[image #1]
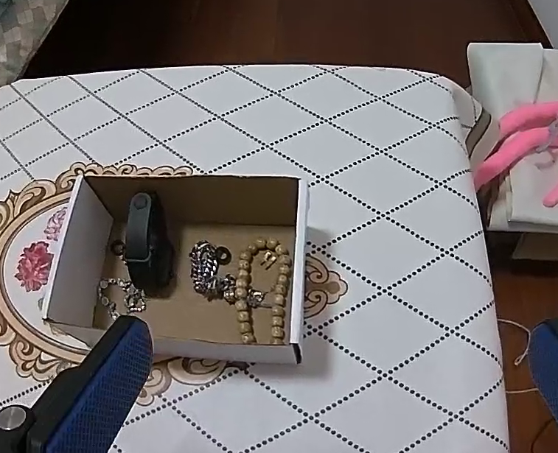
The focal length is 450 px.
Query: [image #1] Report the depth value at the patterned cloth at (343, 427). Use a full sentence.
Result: The range from the camera to the patterned cloth at (343, 427) is 0.299 m.
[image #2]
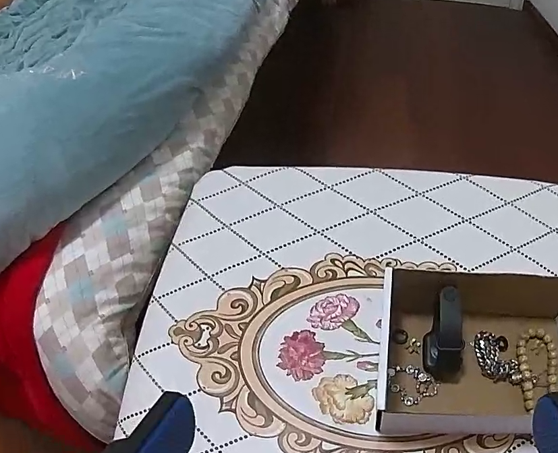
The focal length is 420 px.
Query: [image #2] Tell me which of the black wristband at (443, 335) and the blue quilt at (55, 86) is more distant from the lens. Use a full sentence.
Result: Comparing the black wristband at (443, 335) with the blue quilt at (55, 86), the object at greater depth is the blue quilt.
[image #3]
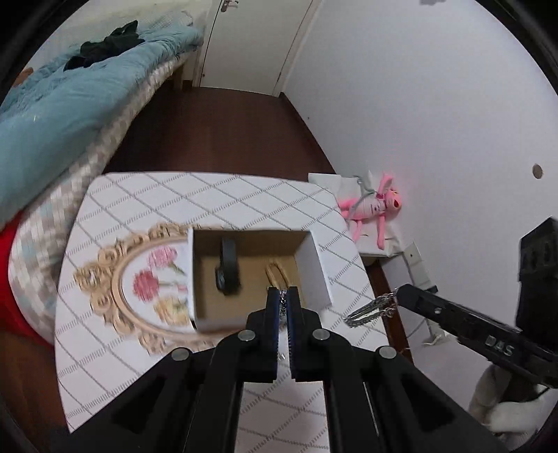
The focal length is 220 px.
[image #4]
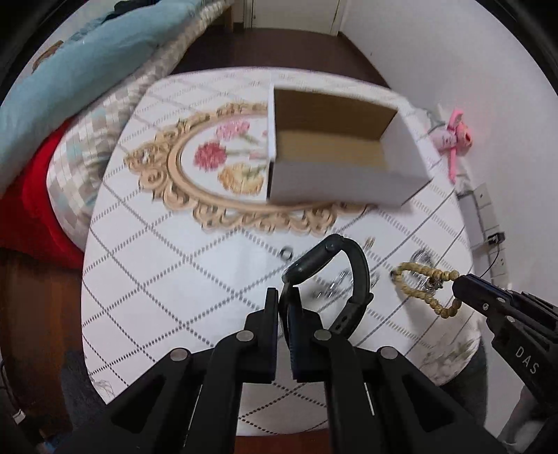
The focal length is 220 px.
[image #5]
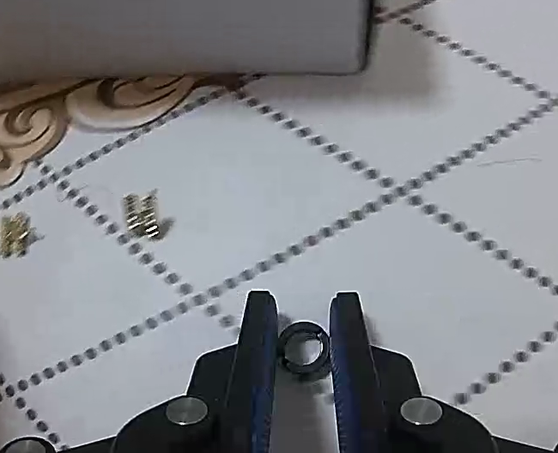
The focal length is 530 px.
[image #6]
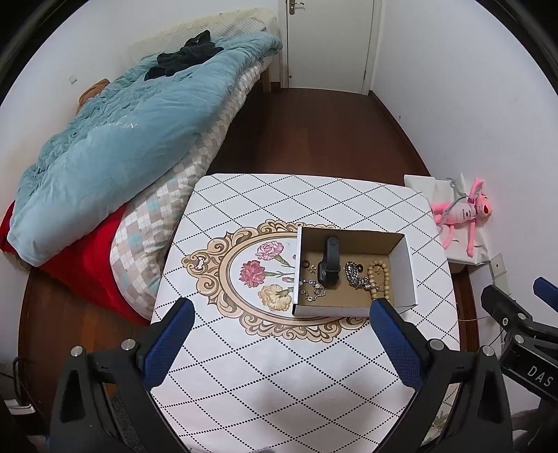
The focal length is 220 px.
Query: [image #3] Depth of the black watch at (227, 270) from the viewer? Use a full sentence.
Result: The black watch at (227, 270) is at a depth of 0.264 m.
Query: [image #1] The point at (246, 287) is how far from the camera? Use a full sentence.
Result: From the look of it, the point at (246, 287) is 0.341 m from the camera.
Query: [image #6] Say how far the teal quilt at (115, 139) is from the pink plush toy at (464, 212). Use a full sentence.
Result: Between the teal quilt at (115, 139) and the pink plush toy at (464, 212), the distance is 1.123 m.
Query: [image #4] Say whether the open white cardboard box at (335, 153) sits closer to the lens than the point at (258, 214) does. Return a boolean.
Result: false
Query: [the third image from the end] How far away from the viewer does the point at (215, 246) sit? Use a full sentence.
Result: The range from the camera to the point at (215, 246) is 0.208 m.
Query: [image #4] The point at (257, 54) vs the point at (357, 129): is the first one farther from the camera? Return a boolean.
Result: true
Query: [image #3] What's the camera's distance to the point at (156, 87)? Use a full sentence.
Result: Relative to the camera, the point at (156, 87) sits at a depth of 0.694 m.
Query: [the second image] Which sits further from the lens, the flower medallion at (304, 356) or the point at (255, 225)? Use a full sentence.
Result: Seen from the camera, of the point at (255, 225) and the flower medallion at (304, 356) the further one is the point at (255, 225).
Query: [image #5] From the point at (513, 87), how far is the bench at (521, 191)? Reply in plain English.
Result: Straight-line distance, the point at (513, 87) to the bench at (521, 191): 0.037 m.
